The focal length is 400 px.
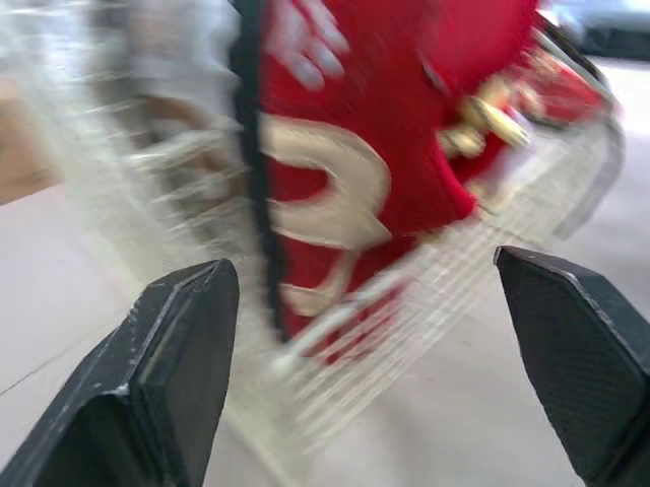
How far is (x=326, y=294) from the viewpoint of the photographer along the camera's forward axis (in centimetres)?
13.5

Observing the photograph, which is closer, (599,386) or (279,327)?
(599,386)

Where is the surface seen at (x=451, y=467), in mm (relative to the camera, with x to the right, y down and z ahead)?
(50, 92, 163)

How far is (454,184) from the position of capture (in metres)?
0.101

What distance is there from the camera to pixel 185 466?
0.207 ft

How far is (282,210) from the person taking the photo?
116mm

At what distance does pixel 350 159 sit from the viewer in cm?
10.1

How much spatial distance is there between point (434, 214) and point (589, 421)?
5.7 centimetres

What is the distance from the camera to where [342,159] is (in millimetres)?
102

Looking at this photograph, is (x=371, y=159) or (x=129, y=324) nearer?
(x=129, y=324)

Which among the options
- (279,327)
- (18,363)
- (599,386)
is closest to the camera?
(599,386)

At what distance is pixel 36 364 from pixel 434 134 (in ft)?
0.752

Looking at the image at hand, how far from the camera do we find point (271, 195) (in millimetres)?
115

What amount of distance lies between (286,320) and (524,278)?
0.082 metres

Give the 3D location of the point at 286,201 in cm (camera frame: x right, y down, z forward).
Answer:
(-1.2, -1.2, 11.4)

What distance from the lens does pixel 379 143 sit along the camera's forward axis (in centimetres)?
9.7

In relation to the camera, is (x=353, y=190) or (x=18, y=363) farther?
(x=18, y=363)

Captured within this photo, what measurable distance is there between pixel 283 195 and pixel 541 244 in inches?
8.60

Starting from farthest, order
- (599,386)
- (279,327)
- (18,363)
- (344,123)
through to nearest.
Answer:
(18,363) → (279,327) → (344,123) → (599,386)

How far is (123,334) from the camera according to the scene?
6.2 cm

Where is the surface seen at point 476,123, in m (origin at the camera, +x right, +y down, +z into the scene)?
(0.040, -0.032, 0.108)

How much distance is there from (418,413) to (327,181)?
0.128 meters
